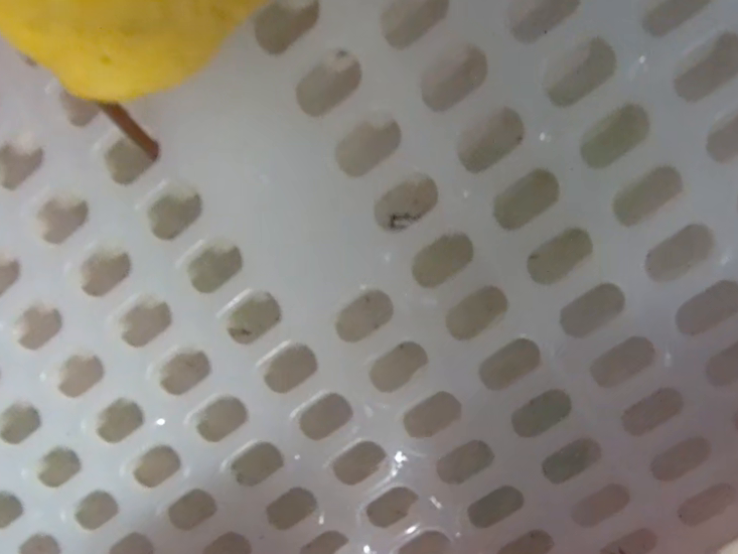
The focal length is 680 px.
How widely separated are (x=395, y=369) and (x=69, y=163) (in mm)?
57

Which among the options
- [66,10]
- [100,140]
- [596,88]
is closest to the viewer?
[66,10]

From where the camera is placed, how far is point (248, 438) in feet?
0.413

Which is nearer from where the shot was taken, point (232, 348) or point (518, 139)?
point (518, 139)

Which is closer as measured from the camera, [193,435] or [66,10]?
[66,10]

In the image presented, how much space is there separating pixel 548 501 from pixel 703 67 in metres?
0.069

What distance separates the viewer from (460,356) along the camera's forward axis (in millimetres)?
112

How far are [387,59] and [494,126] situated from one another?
1.8 cm

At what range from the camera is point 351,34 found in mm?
107

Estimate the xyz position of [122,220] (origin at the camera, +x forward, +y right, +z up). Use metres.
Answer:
(0.124, -0.036, 0.007)

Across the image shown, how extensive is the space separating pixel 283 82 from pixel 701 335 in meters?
0.073

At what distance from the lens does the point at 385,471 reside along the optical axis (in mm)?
119

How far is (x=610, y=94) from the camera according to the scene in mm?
98

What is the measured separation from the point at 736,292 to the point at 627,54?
0.121 feet

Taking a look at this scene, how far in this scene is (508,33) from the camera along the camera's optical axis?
10.1 cm

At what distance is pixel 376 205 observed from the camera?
0.111 m

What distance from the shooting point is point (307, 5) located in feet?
0.355

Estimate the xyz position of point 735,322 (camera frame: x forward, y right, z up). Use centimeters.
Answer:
(9.7, 5.7, -0.6)

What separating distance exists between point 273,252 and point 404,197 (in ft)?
0.076

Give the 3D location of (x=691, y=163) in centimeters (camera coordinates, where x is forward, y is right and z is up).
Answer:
(9.6, 4.8, 1.6)

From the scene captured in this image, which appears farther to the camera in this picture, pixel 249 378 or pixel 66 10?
pixel 249 378

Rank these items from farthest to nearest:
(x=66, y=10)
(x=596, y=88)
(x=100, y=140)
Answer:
(x=100, y=140) → (x=596, y=88) → (x=66, y=10)

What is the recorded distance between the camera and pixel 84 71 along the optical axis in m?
0.095
